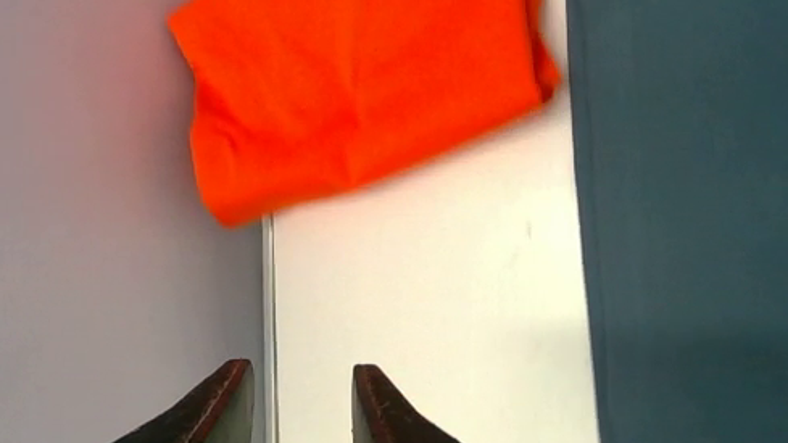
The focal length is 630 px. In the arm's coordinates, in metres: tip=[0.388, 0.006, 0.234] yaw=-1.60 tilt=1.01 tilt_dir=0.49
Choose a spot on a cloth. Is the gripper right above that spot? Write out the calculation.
Cloth: pixel (369, 41)
Going straight down, the gripper lands at: (583, 314)
Gap right in the picture ≈ -0.118 m
Gap up in the picture ≈ 0.158 m
Picture right, in the arm's axes = (cos(yaw), sin(yaw)) = (cos(-1.60), sin(-1.60)) = (-0.029, -1.000)
Picture up, in the arm's axes = (-sin(yaw), cos(yaw)) = (1.000, -0.029)
Move = gap right × picture right + gap up × picture up = -0.118 × (-0.029, -1.000) + 0.158 × (1.000, -0.029) = (0.161, 0.113) m
Goal = tip + move = (0.388, 0.006) + (0.161, 0.113) = (0.549, 0.119) m
Distance to move = √(0.161² + 0.113²) = 0.197 m
Lined up (within 0.02 m)? 0.197 ≥ 0.02, so no
